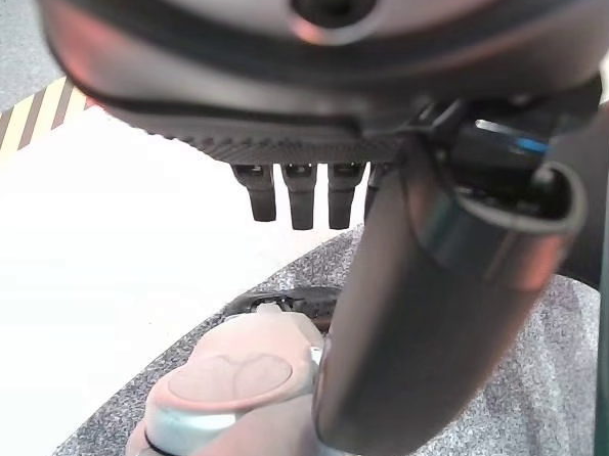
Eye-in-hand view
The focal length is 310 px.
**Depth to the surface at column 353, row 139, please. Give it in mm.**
It's about 63 millimeters away.

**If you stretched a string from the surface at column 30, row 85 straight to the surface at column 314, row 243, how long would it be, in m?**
About 0.517 meters, straight-line.

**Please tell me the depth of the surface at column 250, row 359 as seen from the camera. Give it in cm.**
Close to 18.4 centimeters.

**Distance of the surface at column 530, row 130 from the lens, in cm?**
That's 4.8 centimeters.

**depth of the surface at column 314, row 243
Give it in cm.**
I'd say 49.7 centimeters.

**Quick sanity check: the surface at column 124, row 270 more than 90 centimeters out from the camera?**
no

